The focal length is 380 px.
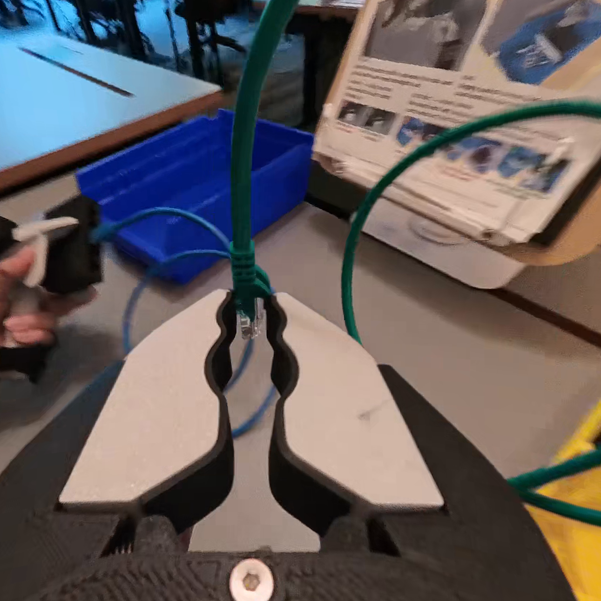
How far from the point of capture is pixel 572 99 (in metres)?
0.36

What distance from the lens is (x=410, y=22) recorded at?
43.7 cm

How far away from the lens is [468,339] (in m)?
0.44

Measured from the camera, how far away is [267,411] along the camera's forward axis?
365mm

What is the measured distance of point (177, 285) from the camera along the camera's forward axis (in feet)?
1.60

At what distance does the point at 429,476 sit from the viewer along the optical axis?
0.07m

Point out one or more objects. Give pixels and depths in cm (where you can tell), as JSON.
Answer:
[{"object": "blue bin", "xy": [201, 185], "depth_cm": 67.0}, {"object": "blue cord", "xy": [167, 211]}, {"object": "switch", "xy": [73, 247], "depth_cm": 32.4}, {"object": "green ethernet cord", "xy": [245, 119]}]

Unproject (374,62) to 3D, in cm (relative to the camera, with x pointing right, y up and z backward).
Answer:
(7.9, 27.1, -46.5)

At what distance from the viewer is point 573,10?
0.36 m

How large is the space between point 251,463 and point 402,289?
28.3cm

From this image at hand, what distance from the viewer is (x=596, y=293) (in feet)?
1.60

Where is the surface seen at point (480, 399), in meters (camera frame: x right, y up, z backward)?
(0.169, -0.098, -0.383)

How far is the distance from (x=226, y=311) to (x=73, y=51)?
1600mm

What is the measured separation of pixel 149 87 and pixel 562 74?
888 mm

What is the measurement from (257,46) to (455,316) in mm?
420

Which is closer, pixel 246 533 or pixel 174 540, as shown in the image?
pixel 174 540
